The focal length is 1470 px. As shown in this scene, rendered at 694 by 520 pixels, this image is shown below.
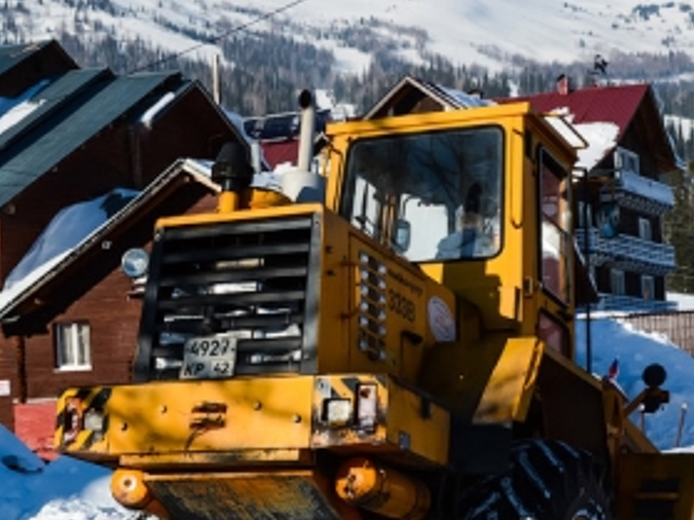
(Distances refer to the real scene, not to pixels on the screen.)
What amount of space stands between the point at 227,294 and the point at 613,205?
2867mm

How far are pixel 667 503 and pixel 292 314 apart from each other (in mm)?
3475

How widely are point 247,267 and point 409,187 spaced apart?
1776 millimetres

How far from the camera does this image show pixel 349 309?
24.1 ft

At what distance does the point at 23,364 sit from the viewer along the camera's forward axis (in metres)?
39.1

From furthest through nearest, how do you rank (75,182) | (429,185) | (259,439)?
1. (75,182)
2. (429,185)
3. (259,439)

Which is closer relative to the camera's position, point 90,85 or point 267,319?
point 267,319

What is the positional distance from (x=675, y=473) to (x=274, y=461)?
3.59 meters

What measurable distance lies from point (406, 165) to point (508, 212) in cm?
75

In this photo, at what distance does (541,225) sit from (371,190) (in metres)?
1.06

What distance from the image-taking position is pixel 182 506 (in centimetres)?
757

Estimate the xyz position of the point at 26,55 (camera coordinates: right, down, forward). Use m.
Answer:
(-10.03, -6.36, 46.78)

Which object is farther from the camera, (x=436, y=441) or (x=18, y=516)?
(x=18, y=516)

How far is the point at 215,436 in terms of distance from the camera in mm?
7159

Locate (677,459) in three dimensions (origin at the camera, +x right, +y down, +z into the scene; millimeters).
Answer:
(2195, 1319, 9661)

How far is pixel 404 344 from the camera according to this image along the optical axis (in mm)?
7794

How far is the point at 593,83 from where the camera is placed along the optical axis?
63.7 m

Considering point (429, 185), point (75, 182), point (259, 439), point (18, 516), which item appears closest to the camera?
point (259, 439)

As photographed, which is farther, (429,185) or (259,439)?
(429,185)

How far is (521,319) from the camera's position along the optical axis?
8.46 meters

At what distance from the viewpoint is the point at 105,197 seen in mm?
41162

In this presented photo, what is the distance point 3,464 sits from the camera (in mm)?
18867

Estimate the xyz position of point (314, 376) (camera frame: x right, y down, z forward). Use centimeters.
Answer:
(-15, 55, 696)
